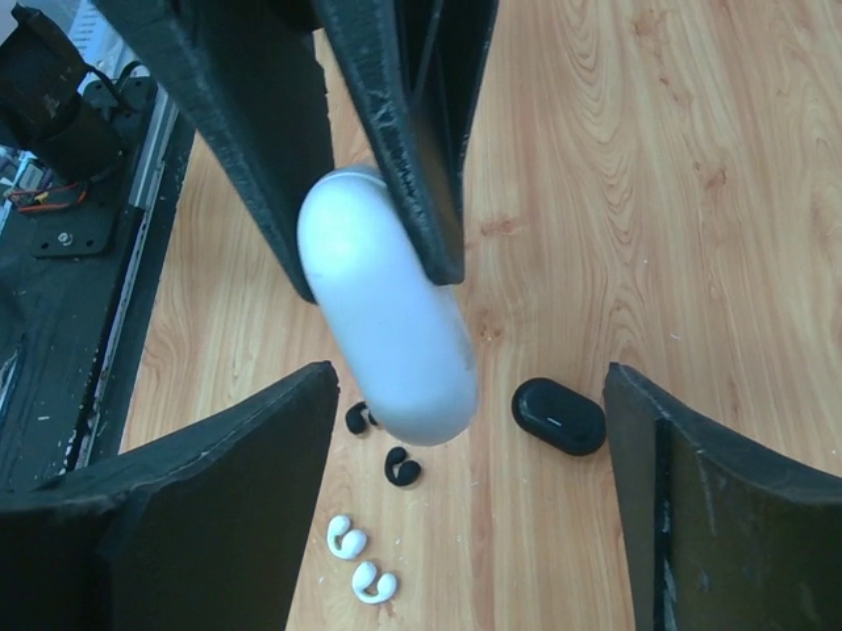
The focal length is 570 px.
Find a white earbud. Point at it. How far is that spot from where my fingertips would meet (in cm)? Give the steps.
Where the fingertips would meet: at (463, 380), depth ≈ 14.9 cm
White earbud: at (366, 572), depth ≈ 35.6 cm
Forward = object depth − fingertip depth = 35.6 − 14.9 = 20.7 cm
Right of the fingertips ≈ -7.0 cm
Down from the fingertips ≈ 14.7 cm
Straight-line distance = √(forward² + right² + down²) = √(20.7² + (-7.0)² + 14.7²) = 26.3 cm
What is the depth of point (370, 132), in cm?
10.5
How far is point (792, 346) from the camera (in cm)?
40.1
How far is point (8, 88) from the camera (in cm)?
39.2
